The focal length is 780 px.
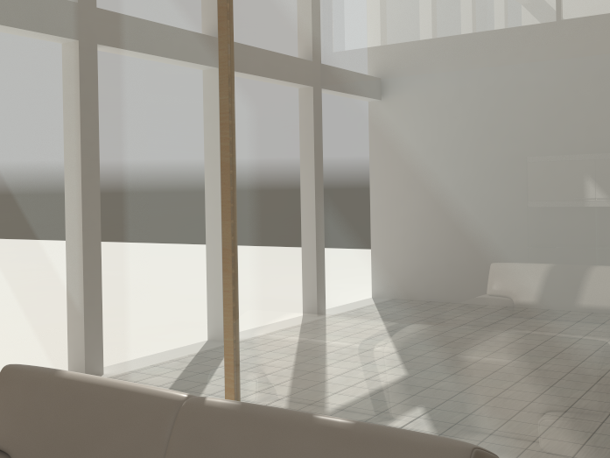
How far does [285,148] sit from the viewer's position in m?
3.03

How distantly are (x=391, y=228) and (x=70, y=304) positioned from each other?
1.78 meters

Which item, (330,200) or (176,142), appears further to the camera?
(176,142)

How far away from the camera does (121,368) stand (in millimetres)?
3595

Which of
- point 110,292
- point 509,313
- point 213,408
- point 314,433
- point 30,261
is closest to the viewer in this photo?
point 314,433

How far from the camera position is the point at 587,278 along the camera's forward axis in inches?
97.2

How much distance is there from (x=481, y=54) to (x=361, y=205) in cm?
67

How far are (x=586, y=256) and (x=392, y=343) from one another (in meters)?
0.74

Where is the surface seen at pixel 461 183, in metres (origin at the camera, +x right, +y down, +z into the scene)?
(0.53, -0.16, 2.66)

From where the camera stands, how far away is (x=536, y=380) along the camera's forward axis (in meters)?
2.57

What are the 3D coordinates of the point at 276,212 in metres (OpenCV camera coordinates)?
(-0.11, -0.07, 3.07)

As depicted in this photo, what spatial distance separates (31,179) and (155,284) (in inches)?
38.5

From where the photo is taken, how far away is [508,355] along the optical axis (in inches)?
103

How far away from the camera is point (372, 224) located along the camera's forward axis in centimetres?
285

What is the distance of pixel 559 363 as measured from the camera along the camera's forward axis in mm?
2528

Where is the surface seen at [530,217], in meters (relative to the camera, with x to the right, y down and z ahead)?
(0.72, -0.04, 2.55)

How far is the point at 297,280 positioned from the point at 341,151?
53cm

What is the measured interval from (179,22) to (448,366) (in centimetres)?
181

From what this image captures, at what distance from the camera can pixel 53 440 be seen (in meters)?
2.50

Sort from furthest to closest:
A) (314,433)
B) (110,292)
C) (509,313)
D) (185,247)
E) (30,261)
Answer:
(30,261)
(110,292)
(185,247)
(509,313)
(314,433)

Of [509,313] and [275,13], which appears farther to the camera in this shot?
[275,13]

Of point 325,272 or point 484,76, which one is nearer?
point 484,76

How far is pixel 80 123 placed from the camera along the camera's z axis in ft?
12.0
